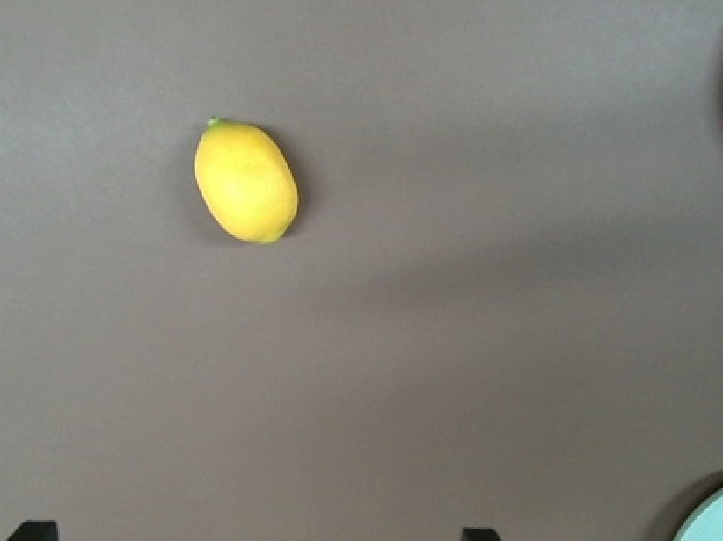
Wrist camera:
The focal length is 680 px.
<question>Which border of the image, left or right, is farther from the yellow lemon?</question>
<answer>right</answer>
<question>Poking the yellow lemon so it moves away from the image's vertical centre line: left or right side?</question>
<answer>right</answer>
